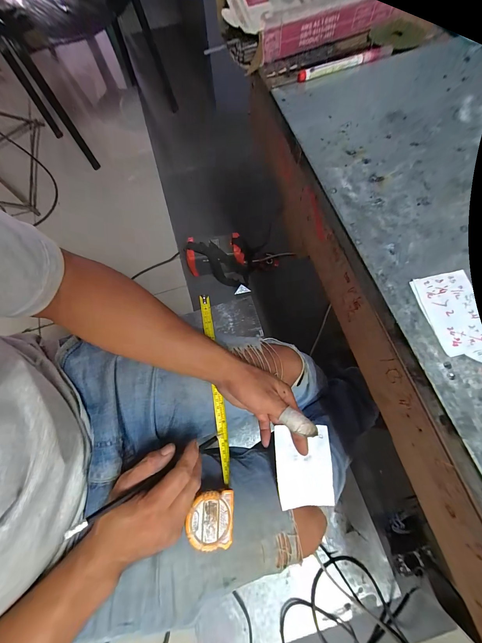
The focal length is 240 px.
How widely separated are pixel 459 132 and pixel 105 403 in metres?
0.54

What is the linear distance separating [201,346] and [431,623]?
1.01 meters

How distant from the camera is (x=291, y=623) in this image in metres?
0.66

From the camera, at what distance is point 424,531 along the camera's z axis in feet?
2.37

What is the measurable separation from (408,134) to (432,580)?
1.04m

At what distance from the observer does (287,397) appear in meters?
0.32

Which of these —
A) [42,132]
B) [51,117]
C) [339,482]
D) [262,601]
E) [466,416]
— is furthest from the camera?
[42,132]

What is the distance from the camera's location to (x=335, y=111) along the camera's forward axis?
32.1 centimetres

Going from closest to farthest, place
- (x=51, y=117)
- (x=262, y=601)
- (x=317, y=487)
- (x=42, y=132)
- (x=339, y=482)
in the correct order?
1. (x=317, y=487)
2. (x=339, y=482)
3. (x=262, y=601)
4. (x=51, y=117)
5. (x=42, y=132)

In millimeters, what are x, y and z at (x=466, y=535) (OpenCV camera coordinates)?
(202, 191, 217)

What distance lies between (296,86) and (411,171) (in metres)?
0.21

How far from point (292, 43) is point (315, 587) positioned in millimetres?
1184

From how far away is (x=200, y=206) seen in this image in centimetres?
146.0

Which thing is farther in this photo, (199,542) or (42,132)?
(42,132)

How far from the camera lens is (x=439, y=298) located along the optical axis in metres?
0.23

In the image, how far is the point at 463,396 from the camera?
0.20 metres

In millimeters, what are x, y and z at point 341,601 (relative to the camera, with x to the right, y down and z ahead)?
(272, 760, 661)

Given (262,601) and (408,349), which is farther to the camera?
(262,601)

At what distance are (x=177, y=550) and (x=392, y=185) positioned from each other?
0.49 metres

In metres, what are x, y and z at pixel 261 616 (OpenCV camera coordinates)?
(0.057, 0.809, 0.669)

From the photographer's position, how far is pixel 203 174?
124.6 cm

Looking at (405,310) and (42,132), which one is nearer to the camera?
(405,310)

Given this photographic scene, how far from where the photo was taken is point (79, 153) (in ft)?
5.01
